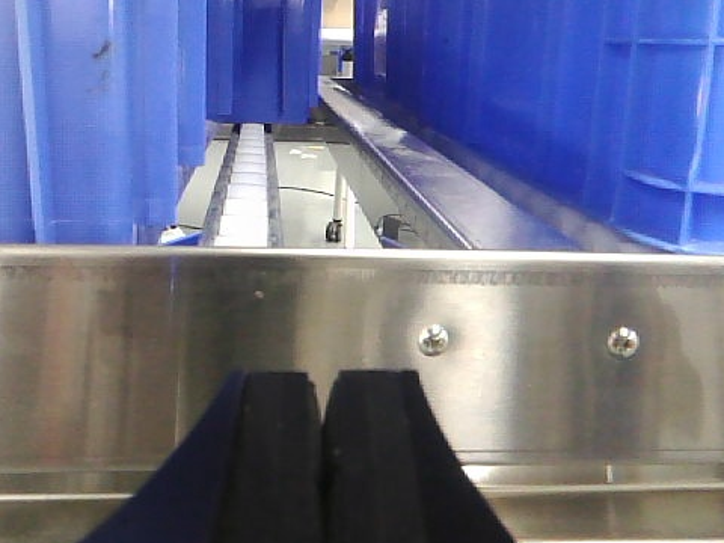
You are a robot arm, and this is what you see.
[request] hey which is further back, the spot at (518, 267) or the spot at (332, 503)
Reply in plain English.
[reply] The spot at (518, 267).
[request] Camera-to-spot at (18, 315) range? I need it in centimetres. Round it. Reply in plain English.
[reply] It's 21 cm away.
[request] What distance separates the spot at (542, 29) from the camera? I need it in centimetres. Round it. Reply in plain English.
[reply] Roughly 40 cm.
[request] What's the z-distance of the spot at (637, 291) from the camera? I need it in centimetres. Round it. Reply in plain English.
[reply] Approximately 24 cm.
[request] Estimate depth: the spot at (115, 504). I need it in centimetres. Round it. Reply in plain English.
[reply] The spot at (115, 504) sits about 23 cm away.
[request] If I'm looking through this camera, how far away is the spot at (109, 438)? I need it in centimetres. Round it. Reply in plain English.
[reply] About 22 cm.
